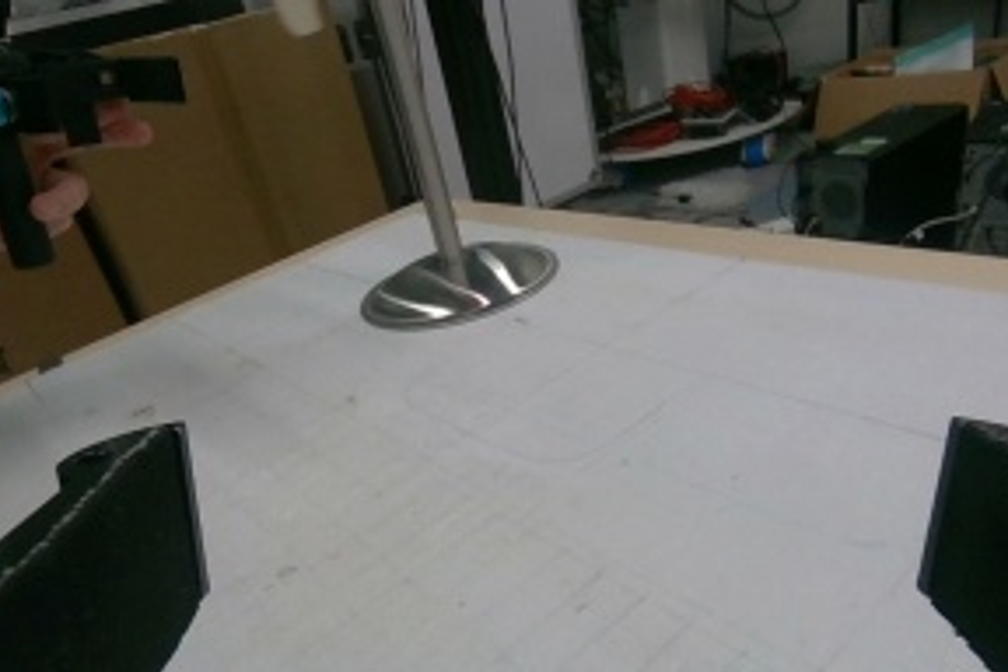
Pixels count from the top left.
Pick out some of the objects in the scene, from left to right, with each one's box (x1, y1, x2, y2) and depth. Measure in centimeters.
1. large cardboard box: [74, 14, 388, 315]; 197.5 cm
2. silver metal stand: [360, 0, 556, 329]; 54.6 cm
3. black computer tower: [798, 105, 970, 248]; 155.6 cm

